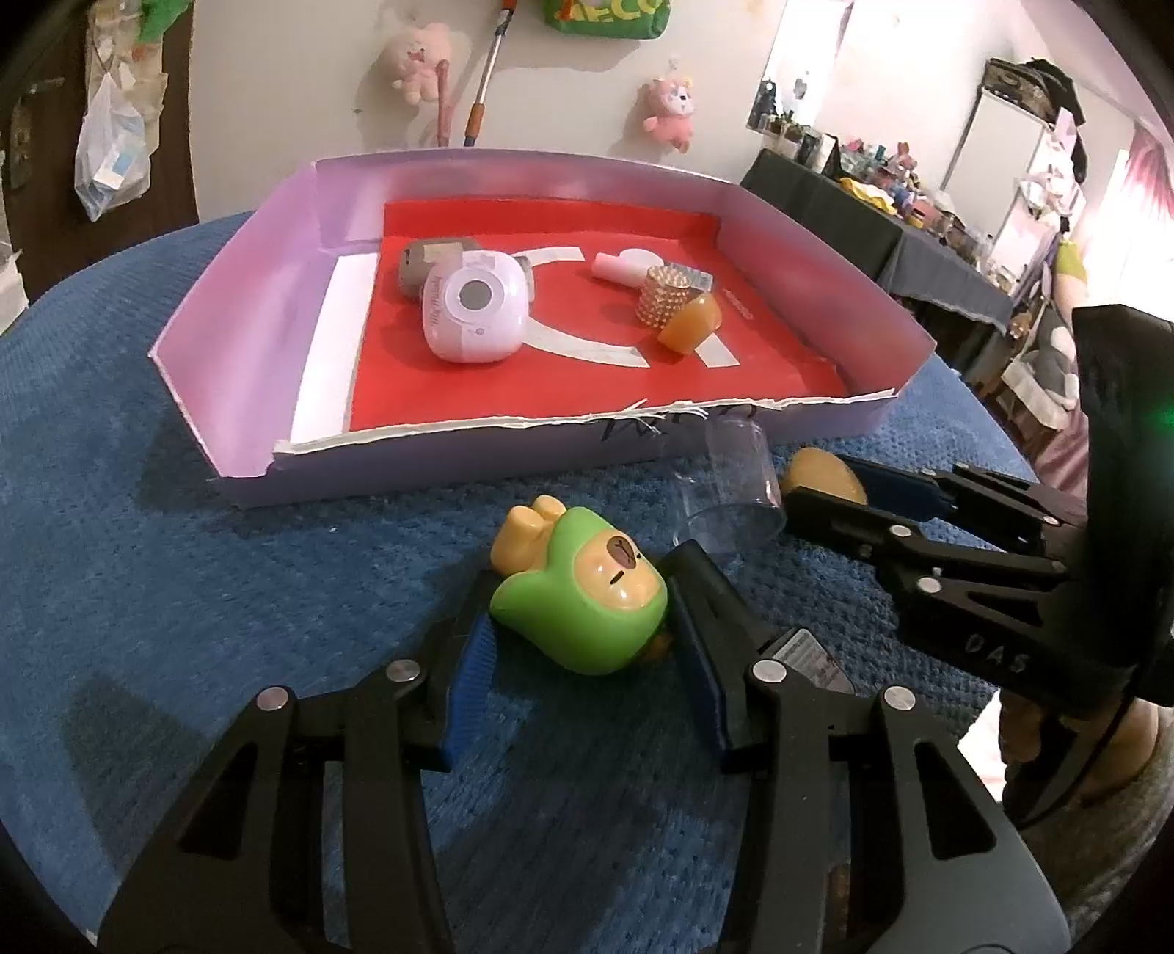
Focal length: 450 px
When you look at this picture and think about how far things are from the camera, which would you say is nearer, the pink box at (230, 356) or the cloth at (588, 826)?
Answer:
The cloth sits closer.
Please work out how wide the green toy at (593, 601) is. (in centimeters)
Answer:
Something like 4.5 centimeters.
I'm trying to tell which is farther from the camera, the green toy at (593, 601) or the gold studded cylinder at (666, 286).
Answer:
It would be the gold studded cylinder.
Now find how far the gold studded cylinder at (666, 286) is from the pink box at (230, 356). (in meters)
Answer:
I get 0.205 meters.
